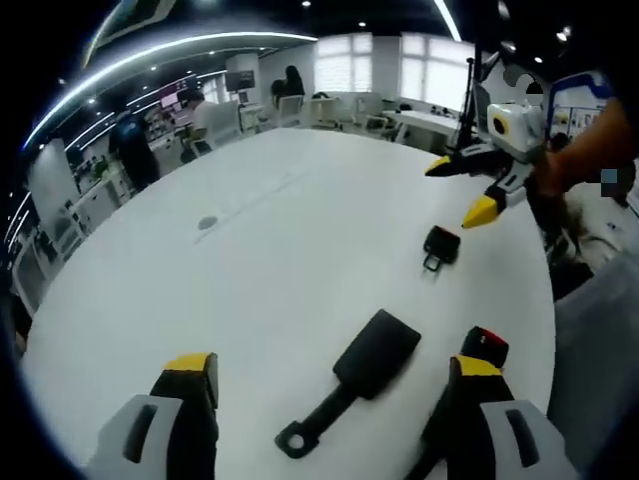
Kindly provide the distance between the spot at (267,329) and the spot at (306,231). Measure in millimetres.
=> 161 mm
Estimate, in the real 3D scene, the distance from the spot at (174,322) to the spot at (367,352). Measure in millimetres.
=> 225 mm
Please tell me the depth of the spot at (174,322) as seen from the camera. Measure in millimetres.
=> 200 mm
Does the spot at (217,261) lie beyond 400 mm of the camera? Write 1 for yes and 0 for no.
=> 0
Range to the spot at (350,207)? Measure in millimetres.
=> 364 mm
